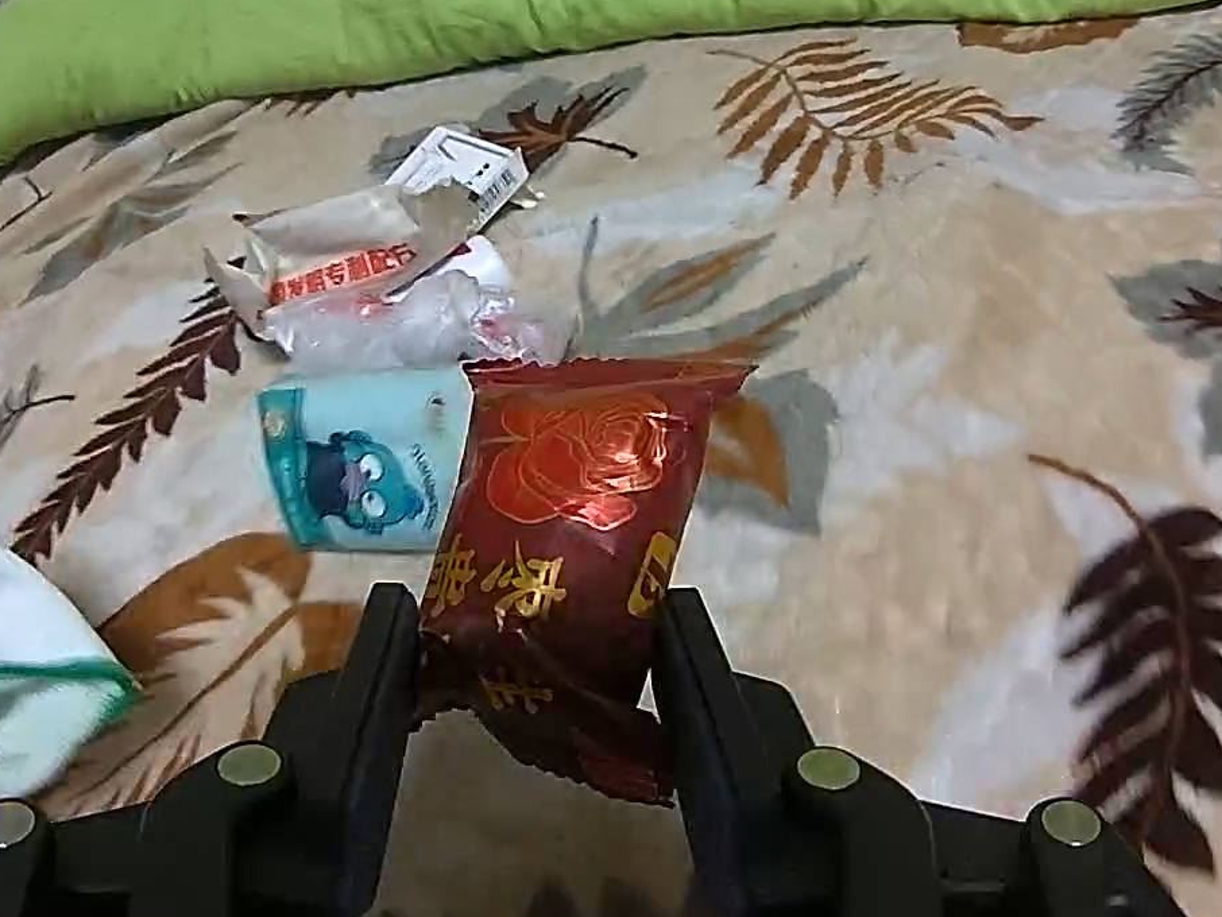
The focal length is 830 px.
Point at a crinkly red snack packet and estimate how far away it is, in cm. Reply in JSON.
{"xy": [586, 529], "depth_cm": 11.2}
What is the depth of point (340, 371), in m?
0.253
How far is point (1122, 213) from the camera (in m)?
0.260
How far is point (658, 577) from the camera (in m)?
0.115
